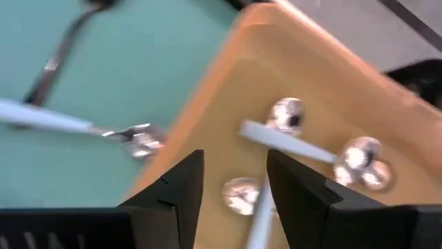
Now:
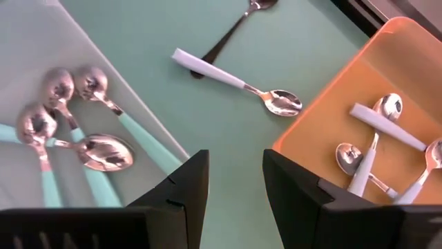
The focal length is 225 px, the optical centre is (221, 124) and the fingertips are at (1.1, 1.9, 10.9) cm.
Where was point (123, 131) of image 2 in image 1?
out of view
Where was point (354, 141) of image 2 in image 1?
[249, 172]
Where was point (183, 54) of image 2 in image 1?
out of view
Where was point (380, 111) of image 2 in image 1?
[276, 124]
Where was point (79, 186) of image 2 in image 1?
out of view
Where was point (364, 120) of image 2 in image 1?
[258, 141]
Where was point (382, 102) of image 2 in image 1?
[277, 112]
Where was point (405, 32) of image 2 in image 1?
[278, 25]
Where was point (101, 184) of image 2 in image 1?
out of view
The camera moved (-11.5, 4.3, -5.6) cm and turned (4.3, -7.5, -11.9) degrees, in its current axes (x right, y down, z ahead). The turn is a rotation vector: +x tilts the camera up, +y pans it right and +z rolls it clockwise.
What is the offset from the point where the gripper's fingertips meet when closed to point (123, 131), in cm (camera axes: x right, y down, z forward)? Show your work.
Same point in image 1: out of view, so can't triangulate
Depth by eye ~ 25.1 cm
Right of the camera = (x - centre x) * depth / focal length = (123 - 221) * 25.1 / 225 = -10.9 cm
Down from the camera = (y - centre y) * depth / focal length = (131 - 124) * 25.1 / 225 = 0.8 cm
Offset = (right, down, depth) - fingertips = (-10.9, 0.8, 25.1) - (1.1, 1.9, 10.9) = (-12.0, -1.1, 14.2) cm
Between the fingers? no
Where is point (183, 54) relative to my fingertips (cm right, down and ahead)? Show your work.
Same point in image 1: out of view, so can't triangulate
Depth by eye ~ 25.9 cm
Right of the camera = (x - centre x) * depth / focal length = (183 - 221) * 25.9 / 225 = -4.4 cm
Down from the camera = (y - centre y) * depth / focal length = (54 - 124) * 25.9 / 225 = -8.1 cm
Offset = (right, down, depth) - fingertips = (-4.4, -8.1, 25.9) - (1.1, 1.9, 10.9) = (-5.5, -10.0, 15.0) cm
Between the fingers? no
